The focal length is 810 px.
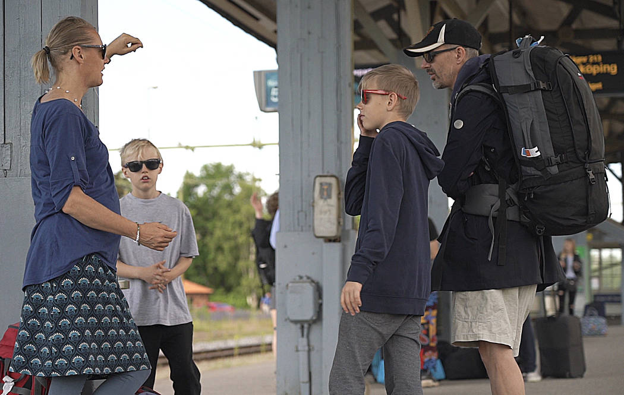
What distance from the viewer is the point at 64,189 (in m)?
2.58

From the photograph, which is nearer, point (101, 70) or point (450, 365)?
point (101, 70)

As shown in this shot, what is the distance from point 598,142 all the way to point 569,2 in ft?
32.1

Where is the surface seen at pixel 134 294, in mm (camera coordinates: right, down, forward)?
(-871, 474, 3959)

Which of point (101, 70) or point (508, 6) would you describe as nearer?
point (101, 70)

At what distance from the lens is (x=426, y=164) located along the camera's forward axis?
297cm

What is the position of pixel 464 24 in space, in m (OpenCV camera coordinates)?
(0.62, -0.71, 3.30)

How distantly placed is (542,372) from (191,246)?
180 inches

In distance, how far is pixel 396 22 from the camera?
11.9 meters

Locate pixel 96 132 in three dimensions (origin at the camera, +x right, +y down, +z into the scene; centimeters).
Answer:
(-74, -22, 277)

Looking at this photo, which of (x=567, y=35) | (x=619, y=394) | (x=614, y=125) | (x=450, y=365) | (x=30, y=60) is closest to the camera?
(x=30, y=60)

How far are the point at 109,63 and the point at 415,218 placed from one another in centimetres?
125

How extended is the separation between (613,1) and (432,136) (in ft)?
13.3

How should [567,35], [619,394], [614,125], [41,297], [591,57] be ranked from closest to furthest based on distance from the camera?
[41,297], [619,394], [591,57], [567,35], [614,125]

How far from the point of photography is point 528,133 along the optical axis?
290cm

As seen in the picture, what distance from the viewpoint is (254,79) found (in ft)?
30.6

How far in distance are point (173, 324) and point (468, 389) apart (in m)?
3.49

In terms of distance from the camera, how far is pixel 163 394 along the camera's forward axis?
6.79 m

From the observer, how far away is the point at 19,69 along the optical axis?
362cm

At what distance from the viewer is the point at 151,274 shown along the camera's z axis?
391 centimetres

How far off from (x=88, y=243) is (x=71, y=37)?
2.36ft

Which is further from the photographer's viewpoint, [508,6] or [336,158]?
[508,6]

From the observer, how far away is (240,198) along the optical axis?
182ft
